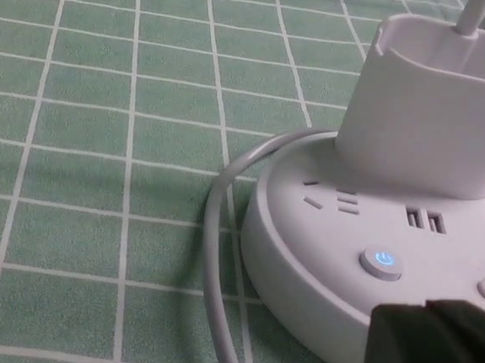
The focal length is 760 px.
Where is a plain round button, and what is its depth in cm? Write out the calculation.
Location: (380, 262)
Endpoints: (361, 253), (400, 273)
Size in the image = √((400 − 361)² + (273 − 253)²) = 44 px
Real size ≈ 1.5 cm
Depth = focal length × real size / size in the image = 760 × 1.5 / 44 = 25.9 cm
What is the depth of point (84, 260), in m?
0.306
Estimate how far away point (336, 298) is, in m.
0.272
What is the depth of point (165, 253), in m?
0.316
